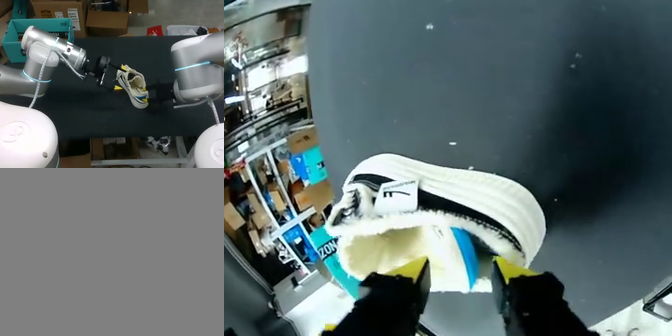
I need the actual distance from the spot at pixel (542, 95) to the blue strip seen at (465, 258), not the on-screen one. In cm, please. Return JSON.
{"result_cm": 11}

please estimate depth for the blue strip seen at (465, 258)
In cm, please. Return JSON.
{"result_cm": 11}

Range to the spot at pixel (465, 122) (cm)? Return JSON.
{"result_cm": 14}

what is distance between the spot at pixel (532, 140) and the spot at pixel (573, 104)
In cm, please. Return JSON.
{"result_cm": 3}

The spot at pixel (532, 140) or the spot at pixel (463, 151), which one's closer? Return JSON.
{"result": "spot at pixel (532, 140)"}

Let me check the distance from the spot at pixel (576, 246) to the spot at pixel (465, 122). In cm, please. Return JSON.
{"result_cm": 12}

